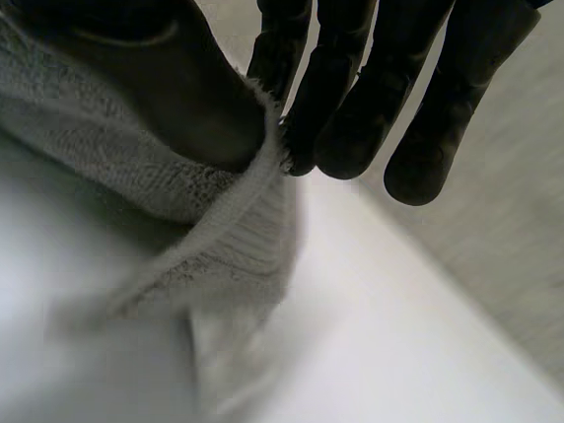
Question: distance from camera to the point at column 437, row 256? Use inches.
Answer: Close to 22 inches.

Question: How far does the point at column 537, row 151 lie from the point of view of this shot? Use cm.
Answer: 49 centimeters from the camera.

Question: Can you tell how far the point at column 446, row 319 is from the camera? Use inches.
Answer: The camera is 17 inches from the point at column 446, row 319.

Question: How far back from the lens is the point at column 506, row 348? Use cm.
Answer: About 50 centimeters from the camera.

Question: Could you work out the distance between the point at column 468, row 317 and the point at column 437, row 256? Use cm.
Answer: roughly 10 centimeters

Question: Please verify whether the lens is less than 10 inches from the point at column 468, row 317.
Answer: No

